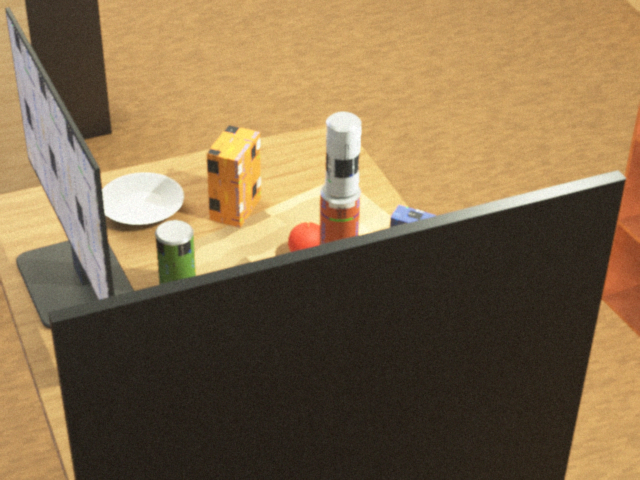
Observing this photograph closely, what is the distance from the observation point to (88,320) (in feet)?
5.035

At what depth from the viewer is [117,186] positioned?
2492 mm

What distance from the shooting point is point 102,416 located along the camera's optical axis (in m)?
1.640

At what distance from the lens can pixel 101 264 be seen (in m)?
1.995

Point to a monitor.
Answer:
(66, 193)

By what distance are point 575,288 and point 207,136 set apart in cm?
220.6

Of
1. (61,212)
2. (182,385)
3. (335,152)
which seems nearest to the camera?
(182,385)

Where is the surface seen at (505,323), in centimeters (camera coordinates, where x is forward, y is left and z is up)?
(184.2, -26.5, -11.9)

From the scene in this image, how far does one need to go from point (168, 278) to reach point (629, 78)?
2412 mm

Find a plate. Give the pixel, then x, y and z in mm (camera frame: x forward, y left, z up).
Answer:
(142, 198), at (2485, 343, 80)

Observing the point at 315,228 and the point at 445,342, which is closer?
the point at 445,342

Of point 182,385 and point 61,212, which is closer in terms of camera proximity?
point 182,385

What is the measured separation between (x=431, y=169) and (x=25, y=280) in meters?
1.756

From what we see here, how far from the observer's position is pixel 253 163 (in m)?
2.408

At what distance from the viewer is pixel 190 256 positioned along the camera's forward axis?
2231mm

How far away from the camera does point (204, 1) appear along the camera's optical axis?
4.565 m

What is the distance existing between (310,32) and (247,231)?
2110 mm

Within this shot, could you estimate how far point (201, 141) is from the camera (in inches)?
153.09

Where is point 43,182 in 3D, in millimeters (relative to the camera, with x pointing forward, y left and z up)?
(2317, 498, 103)
